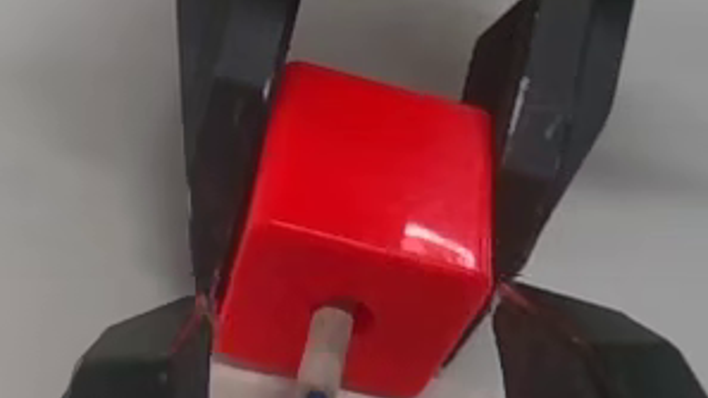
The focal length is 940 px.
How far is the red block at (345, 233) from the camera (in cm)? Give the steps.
True span ~ 2.8 cm
Endpoints: (249, 209), (491, 270)
Apparent span = sqrt((491 - 249)**2 + (270 - 209)**2) = 250 px
Distance = focal length * true span / apparent span = 940 * 2.8 / 250 = 10.5 cm
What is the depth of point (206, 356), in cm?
9.2
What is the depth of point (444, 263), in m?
0.104
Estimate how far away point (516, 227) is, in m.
0.118
